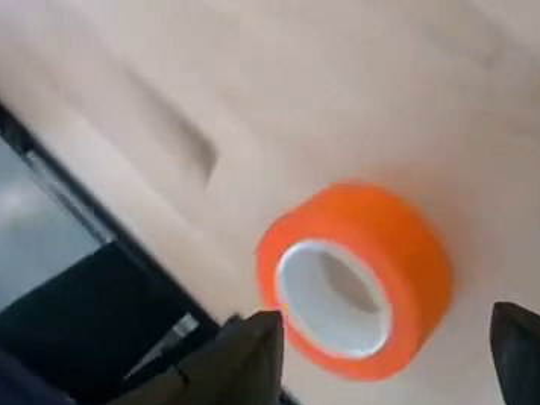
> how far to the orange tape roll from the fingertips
Roughly 1.5 inches.
